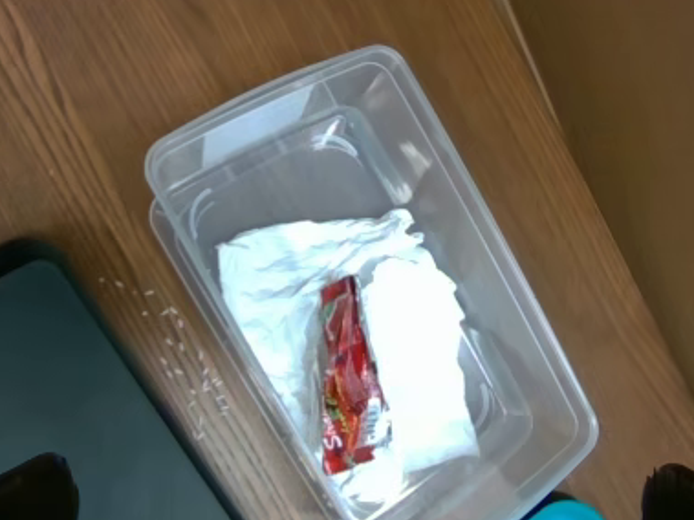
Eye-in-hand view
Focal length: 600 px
[request] Report fingertip-to-red wrapper at (354,398) range. Reply in plain English.
[reply] About 32.3 cm from the red wrapper at (354,398).
